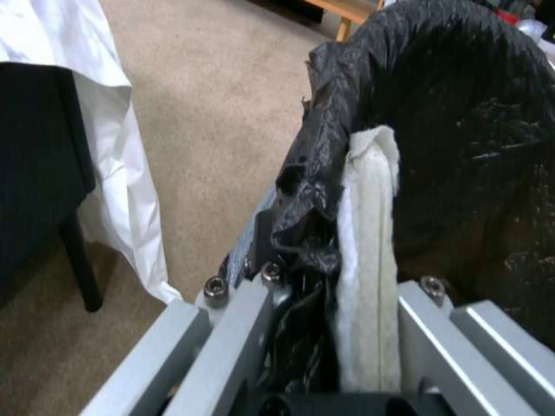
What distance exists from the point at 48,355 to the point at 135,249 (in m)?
0.179

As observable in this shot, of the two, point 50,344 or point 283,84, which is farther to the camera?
point 283,84

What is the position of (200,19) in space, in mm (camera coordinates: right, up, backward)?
(-351, 644, -1290)

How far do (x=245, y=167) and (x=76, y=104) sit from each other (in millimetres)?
478

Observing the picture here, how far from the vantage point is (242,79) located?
3.450ft

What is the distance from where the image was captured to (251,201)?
2.304 feet

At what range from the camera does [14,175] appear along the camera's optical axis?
0.271 m

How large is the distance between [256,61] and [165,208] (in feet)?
2.368

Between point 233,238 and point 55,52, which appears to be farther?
point 233,238

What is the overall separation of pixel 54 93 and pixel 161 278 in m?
0.274

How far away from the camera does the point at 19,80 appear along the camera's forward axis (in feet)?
0.824

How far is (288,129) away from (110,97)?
0.644 meters

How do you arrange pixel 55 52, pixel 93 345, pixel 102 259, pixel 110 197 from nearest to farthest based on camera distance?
pixel 55 52 < pixel 110 197 < pixel 93 345 < pixel 102 259

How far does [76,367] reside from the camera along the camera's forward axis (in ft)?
1.395

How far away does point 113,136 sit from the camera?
37.1 centimetres

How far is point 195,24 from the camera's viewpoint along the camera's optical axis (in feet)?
4.103

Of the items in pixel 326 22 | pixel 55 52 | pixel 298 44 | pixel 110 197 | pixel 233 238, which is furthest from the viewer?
pixel 326 22

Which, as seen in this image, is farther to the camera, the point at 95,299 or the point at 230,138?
the point at 230,138

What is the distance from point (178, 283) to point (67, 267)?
19.6 cm

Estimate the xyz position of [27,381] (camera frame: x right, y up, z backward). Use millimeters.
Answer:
(-357, -186, -403)

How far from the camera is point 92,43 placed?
276mm

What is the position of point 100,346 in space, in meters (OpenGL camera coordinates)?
(-0.282, -0.166, -0.448)

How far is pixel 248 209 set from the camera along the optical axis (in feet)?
2.239
